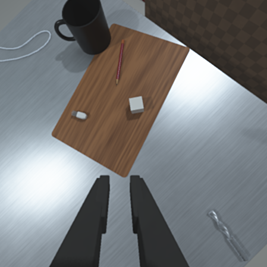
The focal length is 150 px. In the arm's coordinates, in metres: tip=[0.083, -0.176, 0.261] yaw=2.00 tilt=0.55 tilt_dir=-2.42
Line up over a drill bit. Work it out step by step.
Drill bit: pixel (229, 237)
Where the gripper would land: (138, 161)
Error right in the picture ~ 0.159 m
Error up in the picture ~ -0.130 m
Picture right, in the arm's axes = (cos(yaw), sin(yaw)) = (cos(2.00), sin(2.00)) = (-0.416, 0.909)
Picture up, in the arm's axes = (-sin(yaw), cos(yaw)) = (-0.909, -0.416)
Move = error right * picture right + error up * picture up = 0.159 * (-0.416, 0.909) + (-0.130) * (-0.909, -0.416) = (0.052, 0.199) m
New position = tip + move = (0.083, -0.176) + (0.052, 0.199) = (0.135, 0.023) m
Length of the move = sqrt(0.052**2 + 0.199**2) = 0.206 m
Lined up before the move (within 0.02 m)? 0.206 >= 0.02, so no
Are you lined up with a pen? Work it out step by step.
Pen: pixel (120, 61)
Where the gripper would land: (138, 161)
Error right in the picture ~ -0.040 m
Error up in the picture ~ 0.235 m
Picture right, in the arm's axes = (cos(yaw), sin(yaw)) = (cos(2.00), sin(2.00)) = (-0.416, 0.909)
Picture up, in the arm's axes = (-sin(yaw), cos(yaw)) = (-0.909, -0.416)
Move = error right * picture right + error up * picture up = -0.040 * (-0.416, 0.909) + 0.235 * (-0.909, -0.416) = (-0.197, -0.134) m
New position = tip + move = (0.083, -0.176) + (-0.197, -0.134) = (-0.114, -0.310) m
Length of the move = sqrt((-0.197)**2 + (-0.134)**2) = 0.238 m
Lined up (within 0.02 m)? 0.238 >= 0.02, so no
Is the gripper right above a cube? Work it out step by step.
Cube: pixel (136, 104)
Where the gripper would land: (138, 161)
Error right in the picture ~ -0.001 m
Error up in the picture ~ 0.117 m
Picture right, in the arm's axes = (cos(yaw), sin(yaw)) = (cos(2.00), sin(2.00)) = (-0.416, 0.909)
Picture up, in the arm's axes = (-sin(yaw), cos(yaw)) = (-0.909, -0.416)
Move = error right * picture right + error up * picture up = -0.001 * (-0.416, 0.909) + 0.117 * (-0.909, -0.416) = (-0.106, -0.050) m
New position = tip + move = (0.083, -0.176) + (-0.106, -0.050) = (-0.023, -0.226) m
Length of the move = sqrt((-0.106)**2 + (-0.050)**2) = 0.117 m
Lined up (within 0.02 m)? 0.117 >= 0.02, so no
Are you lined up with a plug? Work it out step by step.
Plug: pixel (79, 115)
Where the gripper would land: (138, 161)
Error right in the picture ~ -0.136 m
Error up in the picture ~ 0.104 m
Picture right, in the arm's axes = (cos(yaw), sin(yaw)) = (cos(2.00), sin(2.00)) = (-0.416, 0.909)
Picture up, in the arm's axes = (-sin(yaw), cos(yaw)) = (-0.909, -0.416)
Move = error right * picture right + error up * picture up = -0.136 * (-0.416, 0.909) + 0.104 * (-0.909, -0.416) = (-0.038, -0.167) m
New position = tip + move = (0.083, -0.176) + (-0.038, -0.167) = (0.045, -0.343) m
Length of the move = sqrt((-0.038)**2 + (-0.167)**2) = 0.171 m
Lined up (within 0.02 m)? 0.171 >= 0.02, so no
